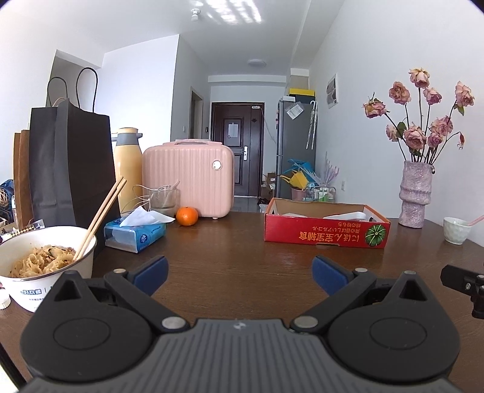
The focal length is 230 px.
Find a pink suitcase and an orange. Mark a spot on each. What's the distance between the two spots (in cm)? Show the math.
Pink suitcase: pixel (202, 164), depth ≈ 67.8 cm
Orange: pixel (187, 216), depth ≈ 63.5 cm
Offset across the image ≈ 16.0 cm
Depth offset = 67.8 - 63.5 = 4.3 cm
Total distance = √(offset across the image² + depth offset²) = √(16.0² + 4.3²) = 16.6 cm
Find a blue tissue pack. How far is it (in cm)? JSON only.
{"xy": [133, 239], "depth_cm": 43.8}
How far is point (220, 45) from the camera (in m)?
2.93
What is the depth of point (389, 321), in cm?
5.1
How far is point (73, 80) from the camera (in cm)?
265.4
